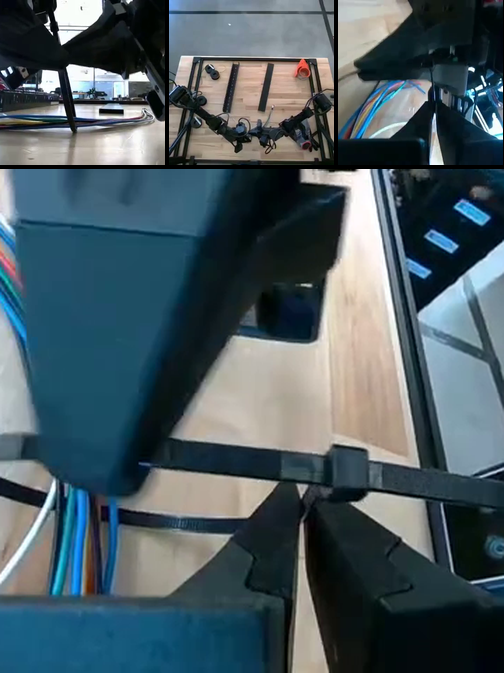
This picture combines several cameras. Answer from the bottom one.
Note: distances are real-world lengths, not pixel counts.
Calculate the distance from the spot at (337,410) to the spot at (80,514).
12.5 cm
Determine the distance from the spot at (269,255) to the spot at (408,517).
15.0 cm
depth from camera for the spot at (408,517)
20.1 cm
